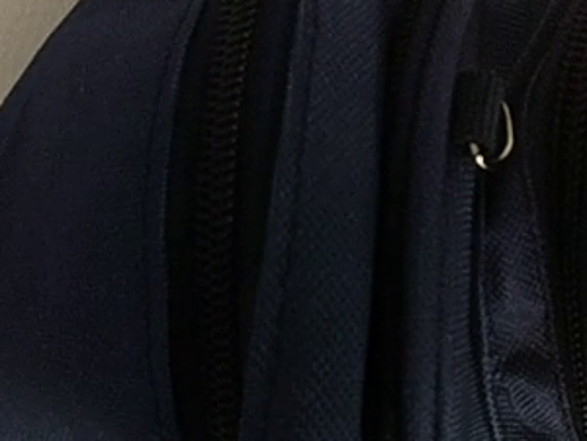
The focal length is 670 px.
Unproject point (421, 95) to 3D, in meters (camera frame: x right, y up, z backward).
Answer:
(0.019, 0.019, -0.096)

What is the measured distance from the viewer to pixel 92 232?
113 millimetres

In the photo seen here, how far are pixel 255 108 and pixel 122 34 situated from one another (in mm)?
45

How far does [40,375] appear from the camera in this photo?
114 millimetres

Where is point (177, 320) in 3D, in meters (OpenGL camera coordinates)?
(-0.017, -0.015, -0.098)

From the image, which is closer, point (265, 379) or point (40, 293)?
point (265, 379)

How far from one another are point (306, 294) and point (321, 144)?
2.1 centimetres

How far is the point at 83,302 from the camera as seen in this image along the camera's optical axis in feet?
0.364

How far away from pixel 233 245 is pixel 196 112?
2.2 cm

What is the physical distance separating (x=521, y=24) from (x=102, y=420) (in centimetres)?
9.5

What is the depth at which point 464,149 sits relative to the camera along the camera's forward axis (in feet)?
0.310

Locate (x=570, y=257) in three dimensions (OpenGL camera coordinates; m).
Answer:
(0.041, -0.005, -0.093)

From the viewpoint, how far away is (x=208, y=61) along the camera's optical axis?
0.099 metres

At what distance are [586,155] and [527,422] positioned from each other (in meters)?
0.042

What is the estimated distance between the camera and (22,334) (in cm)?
11.8

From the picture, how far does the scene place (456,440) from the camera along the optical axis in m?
0.092

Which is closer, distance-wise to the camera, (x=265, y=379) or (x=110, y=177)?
(x=265, y=379)

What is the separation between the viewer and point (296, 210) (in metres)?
0.089

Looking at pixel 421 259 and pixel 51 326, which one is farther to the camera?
pixel 51 326

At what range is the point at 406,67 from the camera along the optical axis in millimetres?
99
